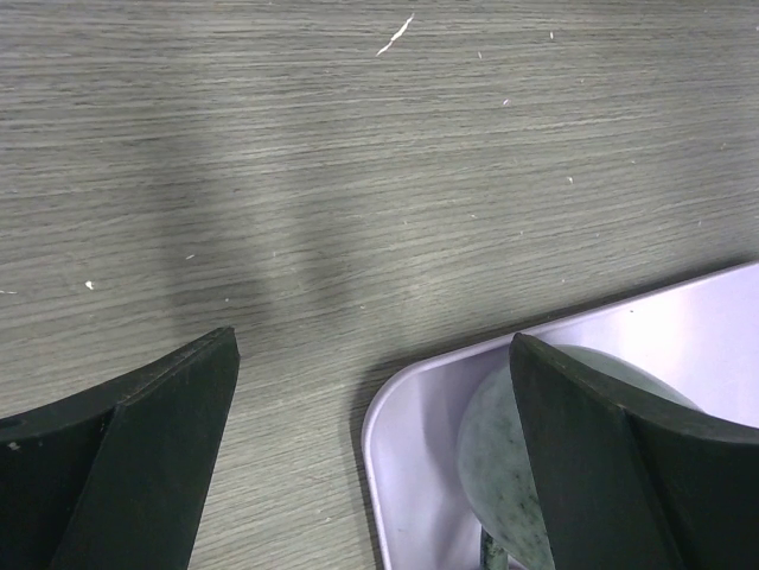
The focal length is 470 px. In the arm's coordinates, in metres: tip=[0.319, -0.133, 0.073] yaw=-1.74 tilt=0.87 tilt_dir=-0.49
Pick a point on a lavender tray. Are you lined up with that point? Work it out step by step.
Lavender tray: pixel (691, 333)
Going straight down, the gripper lands at: (326, 316)
Error right in the image ~ 0.229 m
Error up in the image ~ -0.019 m
Image right, in the arm's axes = (cos(yaw), sin(yaw)) = (cos(-1.74), sin(-1.74)) = (-0.168, -0.986)
Image up, in the arm's axes = (-sin(yaw), cos(yaw)) = (0.986, -0.168)
Move = error right * image right + error up * image up = 0.229 * (-0.168, -0.986) + (-0.019) * (0.986, -0.168) = (-0.057, -0.223) m
Goal = tip + move = (0.319, -0.133) + (-0.057, -0.223) = (0.262, -0.356) m
Length of the move = sqrt((-0.057)**2 + (-0.223)**2) = 0.230 m
Lined up (within 0.02 m)? 0.230 >= 0.02, so no
